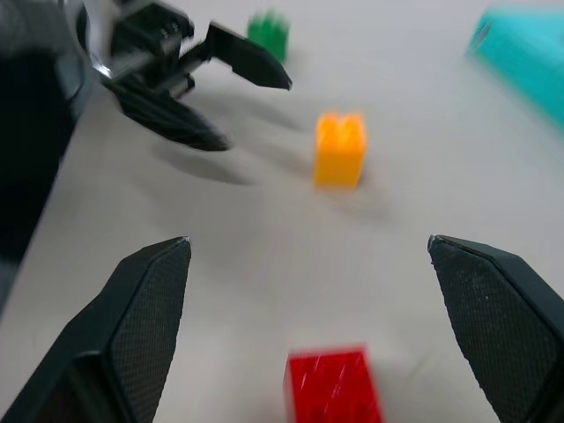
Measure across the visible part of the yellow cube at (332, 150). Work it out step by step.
Physical span ~ 3.1 cm
Opposite edges: (314, 149), (365, 152)
Span in the image = sqrt((365 - 314)**2 + (152 - 149)**2) = 51 px
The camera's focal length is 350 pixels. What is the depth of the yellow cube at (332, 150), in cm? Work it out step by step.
Distance = focal length * physical span / span in the image = 350 * 3.1 / 51 = 21.3 cm
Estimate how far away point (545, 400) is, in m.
0.060
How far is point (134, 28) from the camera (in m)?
0.207
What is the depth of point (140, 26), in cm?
20.8
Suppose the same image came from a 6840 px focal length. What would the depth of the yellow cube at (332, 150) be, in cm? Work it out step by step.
Distance = focal length * physical span / span in the image = 6840 * 3.1 / 51 = 415.8 cm
